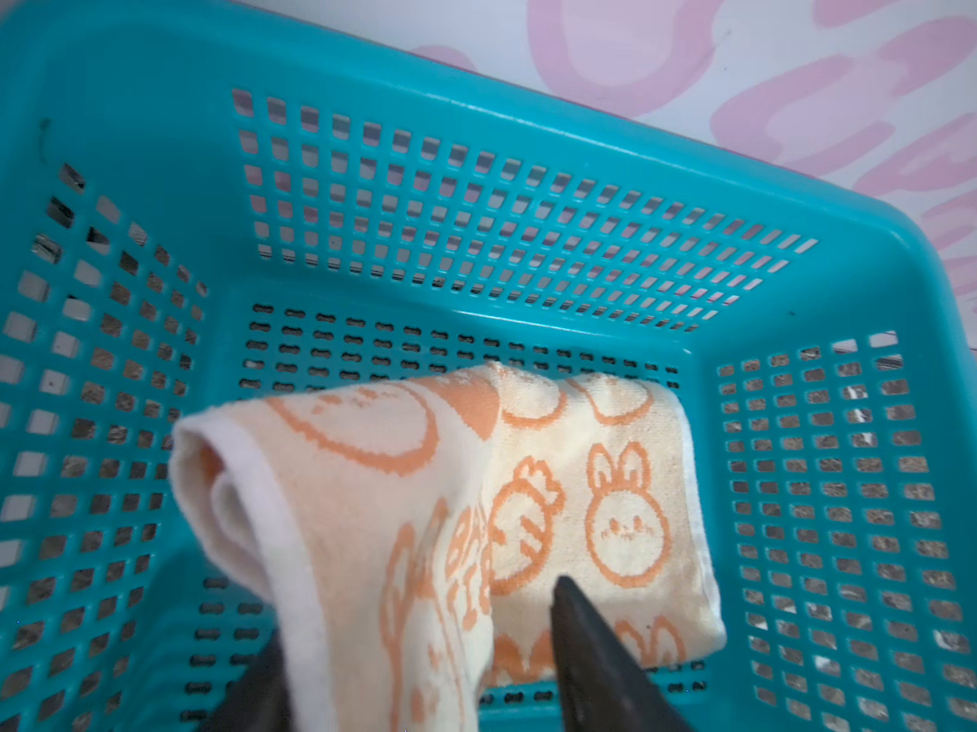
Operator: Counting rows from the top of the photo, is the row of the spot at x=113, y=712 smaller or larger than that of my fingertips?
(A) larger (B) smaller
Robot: A
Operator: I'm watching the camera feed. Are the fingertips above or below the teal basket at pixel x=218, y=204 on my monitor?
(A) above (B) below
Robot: B
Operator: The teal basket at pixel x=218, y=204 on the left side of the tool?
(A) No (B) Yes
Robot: B
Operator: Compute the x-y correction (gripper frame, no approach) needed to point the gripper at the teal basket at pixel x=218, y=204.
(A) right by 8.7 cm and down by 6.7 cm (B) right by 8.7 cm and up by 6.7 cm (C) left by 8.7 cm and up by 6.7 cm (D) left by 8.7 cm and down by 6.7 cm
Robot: C
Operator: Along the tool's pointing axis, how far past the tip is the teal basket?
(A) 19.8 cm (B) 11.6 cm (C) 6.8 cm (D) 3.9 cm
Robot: B
